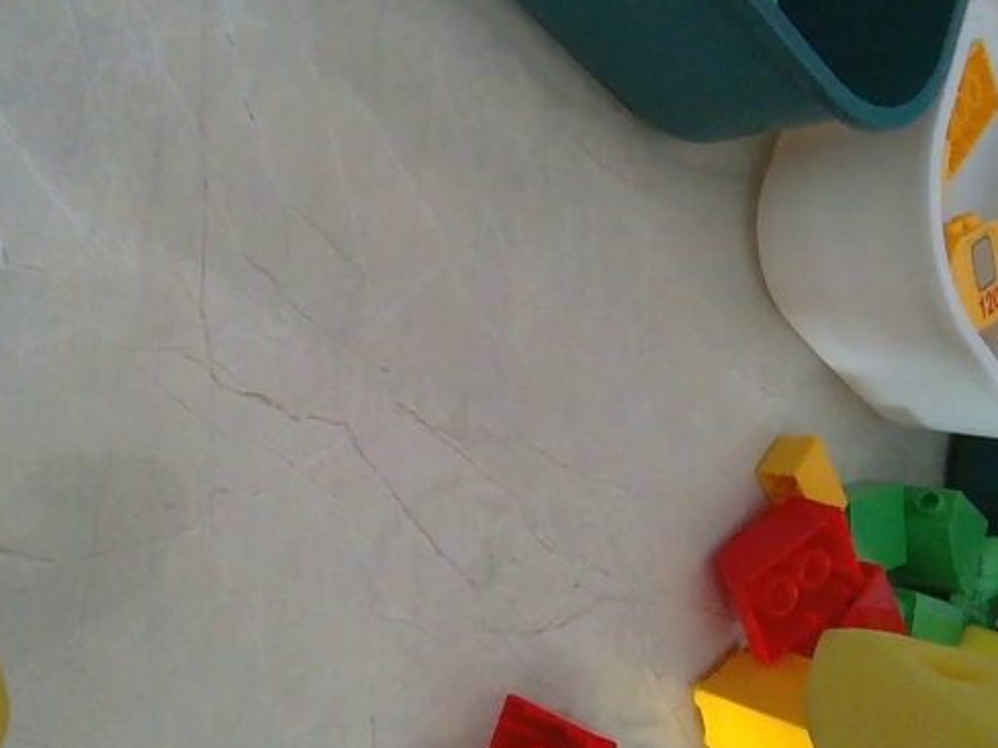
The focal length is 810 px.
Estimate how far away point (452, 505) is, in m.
0.211
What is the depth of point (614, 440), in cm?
24.5
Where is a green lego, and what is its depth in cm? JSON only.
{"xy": [943, 524], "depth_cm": 30.1}
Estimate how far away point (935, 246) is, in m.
0.221
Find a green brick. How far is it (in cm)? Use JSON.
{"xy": [933, 620], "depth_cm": 28.9}
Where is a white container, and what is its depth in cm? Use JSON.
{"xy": [855, 205], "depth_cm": 24.1}
